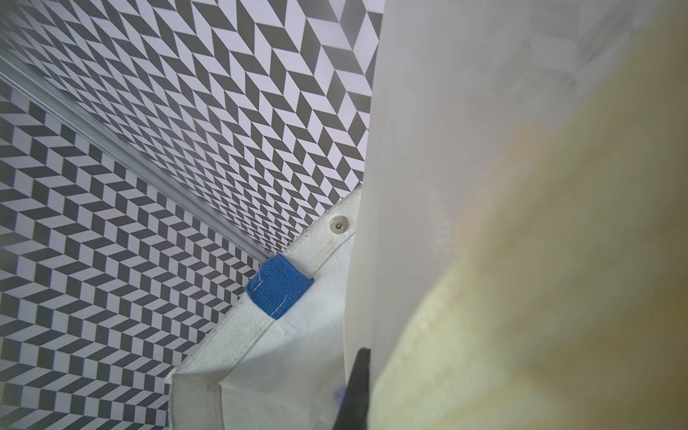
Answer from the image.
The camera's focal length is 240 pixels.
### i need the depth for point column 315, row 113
Roughly 25.9 cm

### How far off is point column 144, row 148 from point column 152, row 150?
Roughly 2.5 cm

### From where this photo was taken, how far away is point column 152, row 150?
Roughly 46.1 cm

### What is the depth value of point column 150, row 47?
Roughly 27.1 cm

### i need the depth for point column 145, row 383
Roughly 49.0 cm

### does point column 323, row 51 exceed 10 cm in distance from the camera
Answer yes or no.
Yes

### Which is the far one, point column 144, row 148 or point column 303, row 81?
Point column 144, row 148

